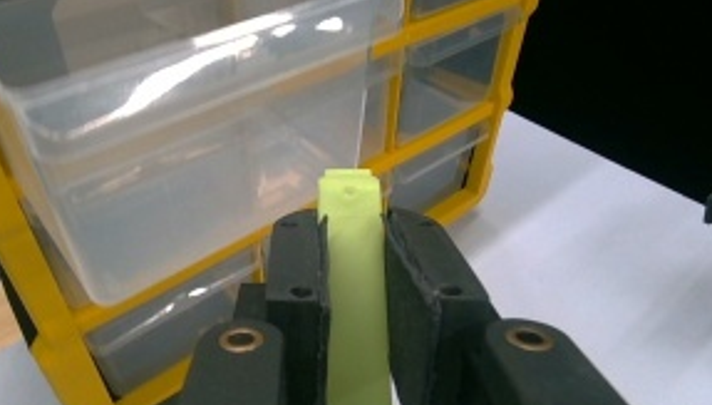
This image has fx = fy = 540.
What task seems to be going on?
Putting an item into a drawer, or taking it out
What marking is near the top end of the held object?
There is a small round dimple or dot near its top end.
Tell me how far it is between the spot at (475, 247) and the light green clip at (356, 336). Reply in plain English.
The distance of the spot at (475, 247) from the light green clip at (356, 336) is about 17.1 inches.
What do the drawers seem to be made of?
Clear plastic
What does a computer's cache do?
It keeps frequently used data close at hand so it can be accessed faster.
